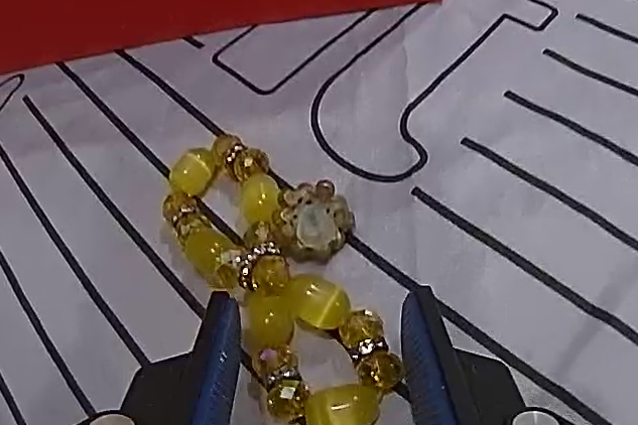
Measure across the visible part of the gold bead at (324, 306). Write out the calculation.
Actual size ≈ 1.4 cm
Edge pixels: (287, 287), (346, 317)
Apparent size = √((346 - 287)² + (317 - 287)²) = 66 px
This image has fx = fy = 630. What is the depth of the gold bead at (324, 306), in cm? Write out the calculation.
Distance = focal length × actual size / apparent size = 630 × 1.4 / 66 = 13.4 cm
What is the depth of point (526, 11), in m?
0.174
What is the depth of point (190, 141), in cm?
17.7
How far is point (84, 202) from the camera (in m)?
0.174
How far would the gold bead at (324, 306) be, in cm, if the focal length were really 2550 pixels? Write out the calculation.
Distance = focal length × actual size / apparent size = 2550 × 1.4 / 66 = 54.1 cm
